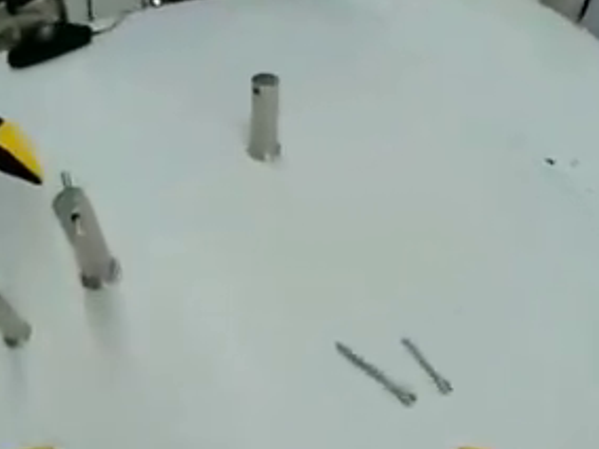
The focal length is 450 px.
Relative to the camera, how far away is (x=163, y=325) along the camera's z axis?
23.0cm

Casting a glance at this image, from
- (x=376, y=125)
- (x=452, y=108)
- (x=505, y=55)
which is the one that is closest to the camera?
(x=376, y=125)

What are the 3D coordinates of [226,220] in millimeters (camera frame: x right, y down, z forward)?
(-47, -3, 287)

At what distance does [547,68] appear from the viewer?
53.9 cm

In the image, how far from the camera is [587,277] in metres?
0.28

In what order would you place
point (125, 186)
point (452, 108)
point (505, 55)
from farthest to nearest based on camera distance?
point (505, 55) > point (452, 108) > point (125, 186)

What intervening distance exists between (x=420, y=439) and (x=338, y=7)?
567 mm

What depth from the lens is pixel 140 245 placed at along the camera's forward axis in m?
0.27

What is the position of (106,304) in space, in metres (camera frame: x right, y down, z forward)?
(-0.110, 0.045, 0.235)

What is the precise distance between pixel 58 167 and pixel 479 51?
520 millimetres

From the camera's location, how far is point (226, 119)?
1.199 ft

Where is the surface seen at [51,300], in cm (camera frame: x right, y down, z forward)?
(-14.6, 4.4, 23.2)

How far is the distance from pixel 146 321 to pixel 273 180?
13.7cm

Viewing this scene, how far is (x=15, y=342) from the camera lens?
208 millimetres

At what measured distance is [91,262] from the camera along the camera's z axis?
0.23 metres

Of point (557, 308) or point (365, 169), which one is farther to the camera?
point (365, 169)

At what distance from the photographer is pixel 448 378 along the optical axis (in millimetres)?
223

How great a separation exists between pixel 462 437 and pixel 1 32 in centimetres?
318.0

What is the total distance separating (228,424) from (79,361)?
88mm

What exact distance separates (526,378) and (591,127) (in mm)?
368

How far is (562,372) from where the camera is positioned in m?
0.23

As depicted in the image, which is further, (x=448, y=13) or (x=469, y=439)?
(x=448, y=13)

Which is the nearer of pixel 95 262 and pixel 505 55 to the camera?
pixel 95 262
